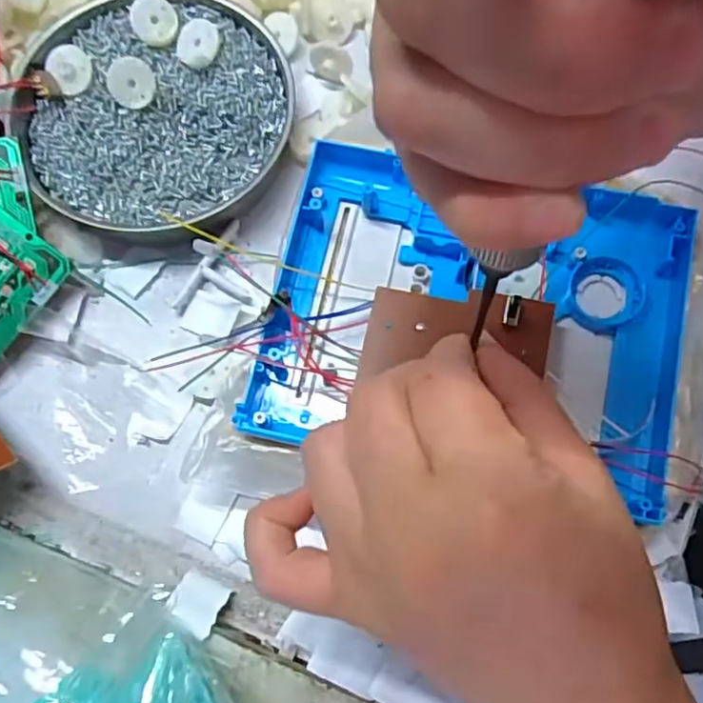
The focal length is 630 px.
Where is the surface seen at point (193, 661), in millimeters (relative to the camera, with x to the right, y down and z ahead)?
(-63, 124, 240)

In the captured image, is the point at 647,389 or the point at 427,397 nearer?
the point at 427,397

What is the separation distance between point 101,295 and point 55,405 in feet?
0.187

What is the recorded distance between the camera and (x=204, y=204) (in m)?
0.320

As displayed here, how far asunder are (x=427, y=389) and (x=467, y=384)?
0.035 feet

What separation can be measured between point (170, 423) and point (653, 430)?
0.204 m

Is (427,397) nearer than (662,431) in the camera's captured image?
Yes

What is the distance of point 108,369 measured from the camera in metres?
0.295

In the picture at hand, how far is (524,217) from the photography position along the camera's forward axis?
11.8 centimetres

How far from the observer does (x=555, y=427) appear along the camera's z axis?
18.6 cm

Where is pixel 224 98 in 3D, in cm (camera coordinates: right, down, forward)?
(-6.5, -12.7, 32.8)

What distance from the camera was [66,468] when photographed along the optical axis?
0.914 ft

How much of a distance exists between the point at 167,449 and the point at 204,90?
18.3 centimetres

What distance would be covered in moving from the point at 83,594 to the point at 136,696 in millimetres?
50

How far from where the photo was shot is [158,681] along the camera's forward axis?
0.234 meters

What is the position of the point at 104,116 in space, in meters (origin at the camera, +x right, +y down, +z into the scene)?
(-0.126, -0.118, 0.330)

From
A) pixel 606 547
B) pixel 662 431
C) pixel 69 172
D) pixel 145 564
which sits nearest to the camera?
pixel 606 547

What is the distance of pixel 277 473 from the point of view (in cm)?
25.1

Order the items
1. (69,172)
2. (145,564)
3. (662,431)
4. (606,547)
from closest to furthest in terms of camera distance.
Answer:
(606,547) → (662,431) → (145,564) → (69,172)

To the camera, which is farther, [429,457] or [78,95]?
[78,95]

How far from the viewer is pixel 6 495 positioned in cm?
27.5

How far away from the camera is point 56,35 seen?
1.087 ft

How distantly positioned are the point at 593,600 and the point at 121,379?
22.5 cm
